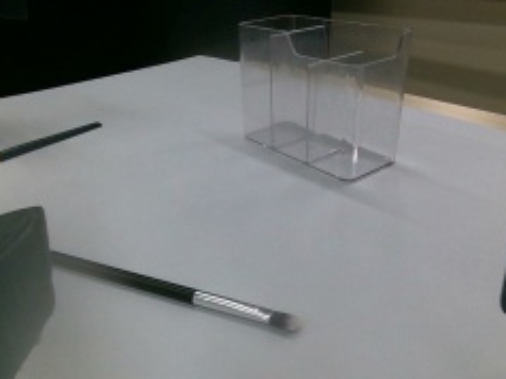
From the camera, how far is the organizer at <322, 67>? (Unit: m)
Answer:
0.314 metres
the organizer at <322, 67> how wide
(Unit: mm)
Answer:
131 millimetres
